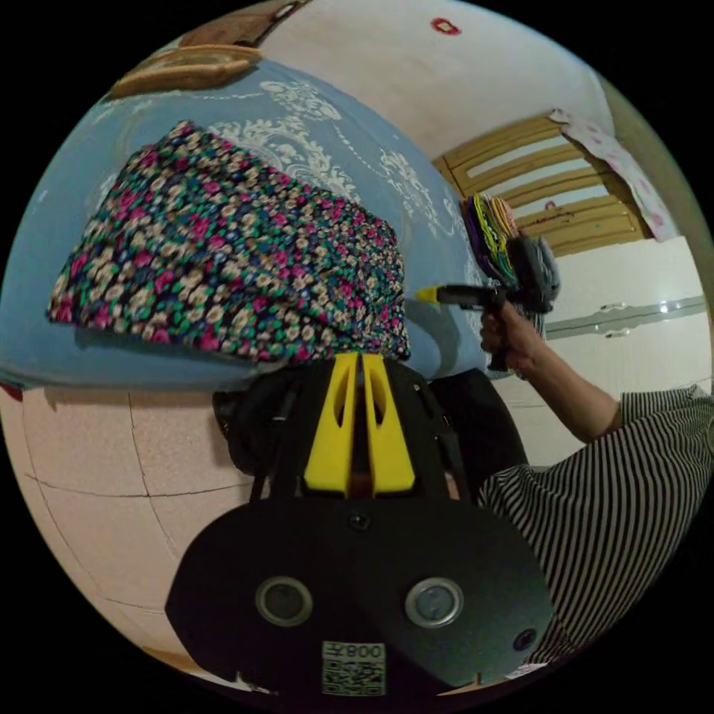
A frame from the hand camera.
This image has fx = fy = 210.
Could you estimate how far the point at <367, 284> is from the camera in centimeters?
Around 32.7 centimetres
in the picture how much farther away the point at <265, 267> is than the point at <184, 316>
Answer in centimeters.
Around 5.4 centimetres
How much more distant from the viewpoint is the point at <376, 303> than the point at <268, 346> in centimeters?
Around 12.6 centimetres
